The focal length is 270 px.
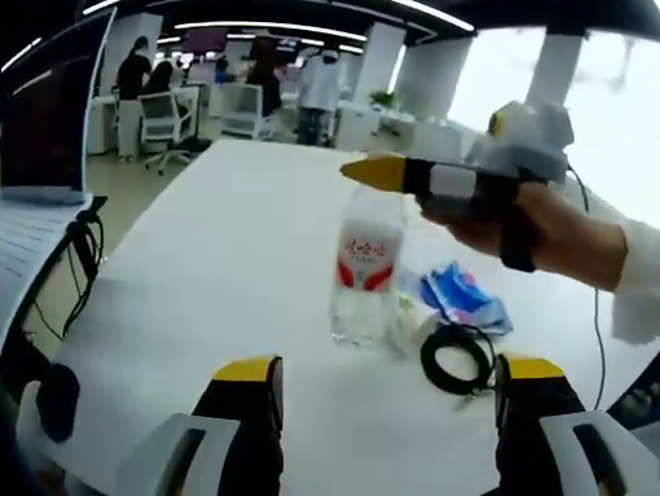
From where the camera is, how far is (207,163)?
30.82 inches

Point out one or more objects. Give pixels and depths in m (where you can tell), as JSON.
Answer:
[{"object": "black cable coil", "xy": [460, 358]}, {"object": "blue packet", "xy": [463, 298], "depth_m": 0.403}]

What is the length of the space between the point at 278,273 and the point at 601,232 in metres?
0.43

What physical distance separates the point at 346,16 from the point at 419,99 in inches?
91.03

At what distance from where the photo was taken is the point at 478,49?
116.26 inches

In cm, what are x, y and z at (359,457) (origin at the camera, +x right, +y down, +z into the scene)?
(1.9, 21.4, 22.1)

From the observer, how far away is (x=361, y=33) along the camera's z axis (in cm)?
446.8

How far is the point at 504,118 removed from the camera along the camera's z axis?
17.6 centimetres

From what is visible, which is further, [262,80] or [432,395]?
[262,80]

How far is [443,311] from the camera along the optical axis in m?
0.40

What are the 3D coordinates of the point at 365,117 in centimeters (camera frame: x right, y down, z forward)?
(37.3, -152.9, 295.3)

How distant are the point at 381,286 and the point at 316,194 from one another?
51.7 centimetres

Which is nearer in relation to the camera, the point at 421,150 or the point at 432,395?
the point at 432,395

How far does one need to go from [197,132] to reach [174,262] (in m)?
3.25

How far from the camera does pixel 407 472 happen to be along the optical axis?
0.678 feet

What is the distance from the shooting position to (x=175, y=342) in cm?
29.9

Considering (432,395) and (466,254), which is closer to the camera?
(432,395)

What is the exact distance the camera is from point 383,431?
0.815ft
